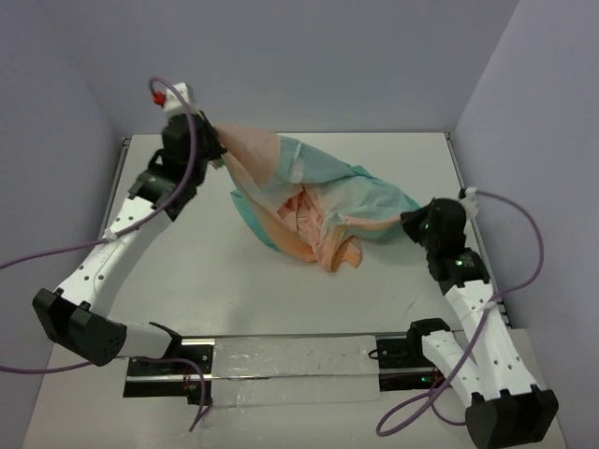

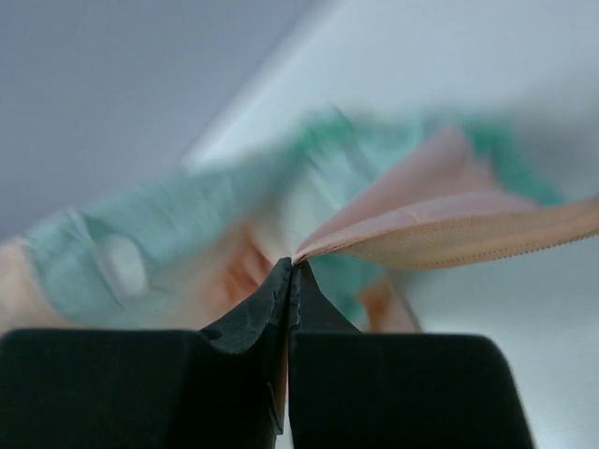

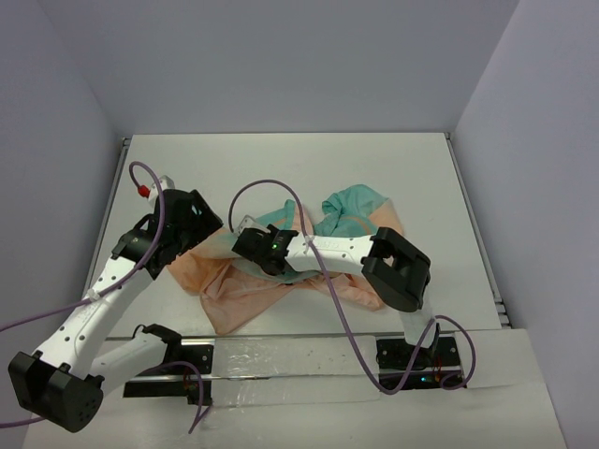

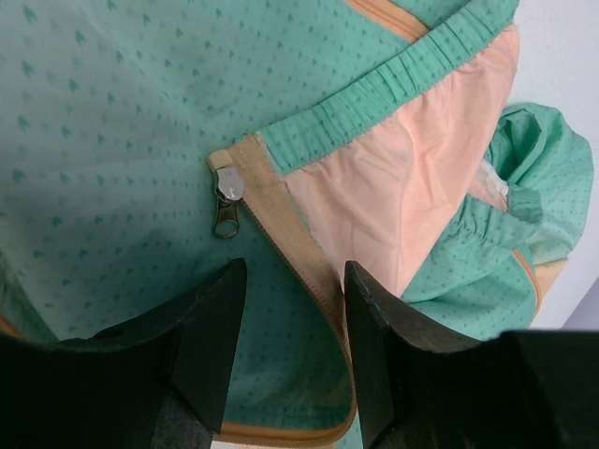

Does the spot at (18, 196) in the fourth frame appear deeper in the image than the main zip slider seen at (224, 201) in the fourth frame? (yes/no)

No.

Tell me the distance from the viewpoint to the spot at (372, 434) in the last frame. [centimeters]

~8.3 cm.

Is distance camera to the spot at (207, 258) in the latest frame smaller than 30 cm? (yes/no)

Yes.

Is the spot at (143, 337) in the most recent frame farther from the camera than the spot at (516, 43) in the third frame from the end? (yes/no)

No.

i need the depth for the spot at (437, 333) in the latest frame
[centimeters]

~7.7 cm.

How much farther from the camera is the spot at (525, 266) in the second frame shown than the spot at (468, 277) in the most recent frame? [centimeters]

10.8 cm.

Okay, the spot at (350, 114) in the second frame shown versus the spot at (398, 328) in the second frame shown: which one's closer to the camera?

The spot at (398, 328) in the second frame shown.

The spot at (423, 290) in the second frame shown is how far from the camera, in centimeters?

~36.4 cm.

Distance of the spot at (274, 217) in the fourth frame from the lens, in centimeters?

~13.8 cm.

